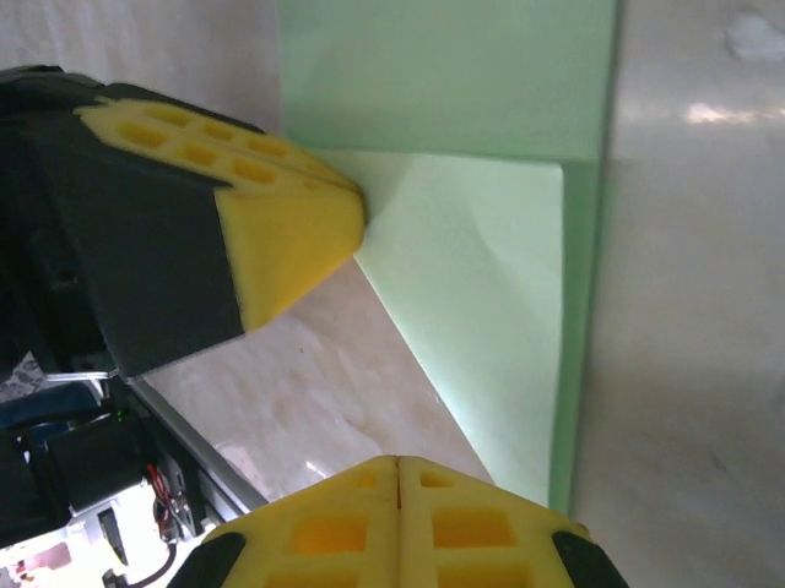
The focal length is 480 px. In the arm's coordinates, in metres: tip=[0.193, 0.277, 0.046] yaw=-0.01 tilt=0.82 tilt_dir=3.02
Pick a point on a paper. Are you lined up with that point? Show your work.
Paper: at (459, 257)
Going straight down, the gripper lands at: (505, 407)
Gap right in the image: about -0.015 m
Gap up in the image: about 0.034 m
Image right, in the arm's axes = (cos(yaw), sin(yaw)) = (cos(-0.01), sin(-0.01)) = (1.000, -0.010)
Image up, in the arm's axes = (-sin(yaw), cos(yaw)) = (0.010, 1.000)
Move = gap right * image right + gap up * image up = -0.015 * (1.000, -0.010) + 0.034 * (0.010, 1.000) = (-0.015, 0.034) m
New position = tip + move = (0.193, 0.277) + (-0.015, 0.034) = (0.178, 0.311) m
Length of the move = sqrt((-0.015)^2 + 0.034^2) = 0.037 m
Lined up (within 0.02 m)? 0.037 >= 0.02, so no
